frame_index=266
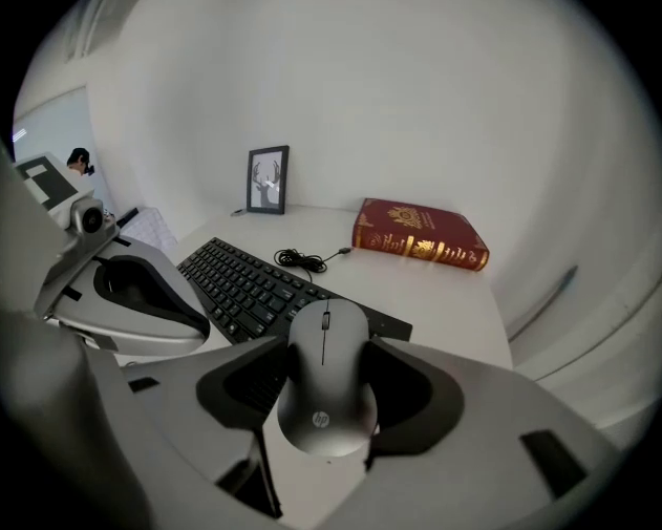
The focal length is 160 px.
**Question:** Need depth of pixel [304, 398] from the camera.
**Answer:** 7.8 cm

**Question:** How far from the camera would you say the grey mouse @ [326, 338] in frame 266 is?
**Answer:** 9.8 cm

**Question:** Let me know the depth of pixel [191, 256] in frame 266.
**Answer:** 28.1 cm

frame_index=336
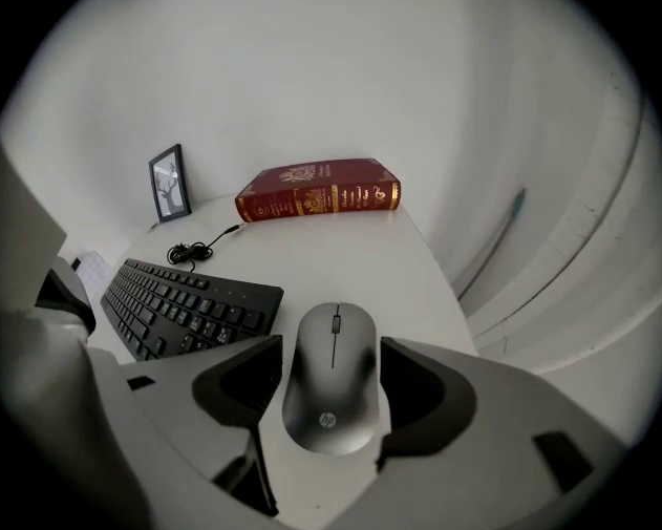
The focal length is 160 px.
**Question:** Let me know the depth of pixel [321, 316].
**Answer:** 10.7 cm

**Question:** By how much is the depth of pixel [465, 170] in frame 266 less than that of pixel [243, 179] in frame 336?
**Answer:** 8.5 cm

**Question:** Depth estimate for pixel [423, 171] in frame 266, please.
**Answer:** 31.5 cm

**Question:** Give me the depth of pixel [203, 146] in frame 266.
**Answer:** 44.5 cm

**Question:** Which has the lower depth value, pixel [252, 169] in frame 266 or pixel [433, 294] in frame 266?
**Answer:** pixel [433, 294] in frame 266

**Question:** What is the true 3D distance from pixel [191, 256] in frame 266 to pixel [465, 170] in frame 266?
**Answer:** 65.4 cm

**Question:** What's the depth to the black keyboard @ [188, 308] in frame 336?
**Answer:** 12.4 cm

